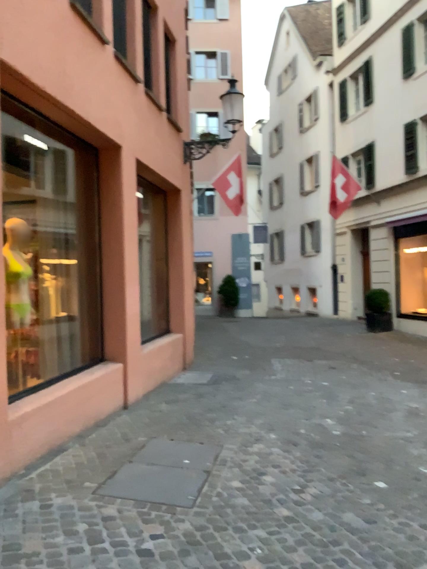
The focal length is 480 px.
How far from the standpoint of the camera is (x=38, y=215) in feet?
15.3

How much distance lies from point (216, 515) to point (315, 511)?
685 mm

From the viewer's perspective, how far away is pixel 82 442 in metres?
4.15

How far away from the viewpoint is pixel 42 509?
2.96m

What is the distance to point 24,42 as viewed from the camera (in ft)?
12.2

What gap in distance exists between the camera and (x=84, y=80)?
4.86 m

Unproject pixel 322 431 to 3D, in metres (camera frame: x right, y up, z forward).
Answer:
(1.10, -1.53, 4.77)

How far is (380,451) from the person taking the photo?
4355mm

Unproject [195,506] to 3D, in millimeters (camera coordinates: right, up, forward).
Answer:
(-110, -1490, 3109)

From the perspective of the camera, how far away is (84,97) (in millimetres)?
4801

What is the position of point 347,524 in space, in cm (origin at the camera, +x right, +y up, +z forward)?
(85, -156, 301)

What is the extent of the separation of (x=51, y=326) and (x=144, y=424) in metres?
1.35

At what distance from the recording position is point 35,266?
15.1 feet

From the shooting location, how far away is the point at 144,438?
14.3ft

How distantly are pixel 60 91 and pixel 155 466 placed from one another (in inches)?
131

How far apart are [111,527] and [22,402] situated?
1219mm
